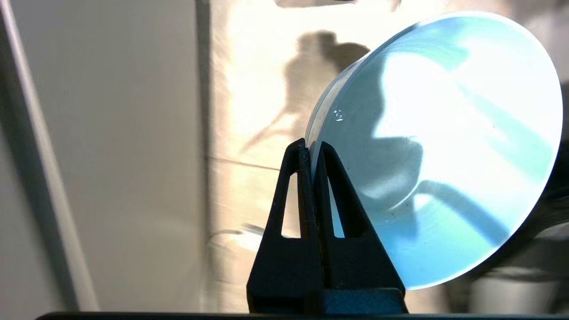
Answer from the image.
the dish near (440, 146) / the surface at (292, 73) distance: 0.469 meters
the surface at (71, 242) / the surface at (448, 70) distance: 0.386 meters
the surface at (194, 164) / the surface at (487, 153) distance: 0.501 meters
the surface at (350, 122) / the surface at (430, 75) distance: 0.053 meters
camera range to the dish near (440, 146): 0.189 meters
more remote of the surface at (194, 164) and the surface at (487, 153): the surface at (194, 164)
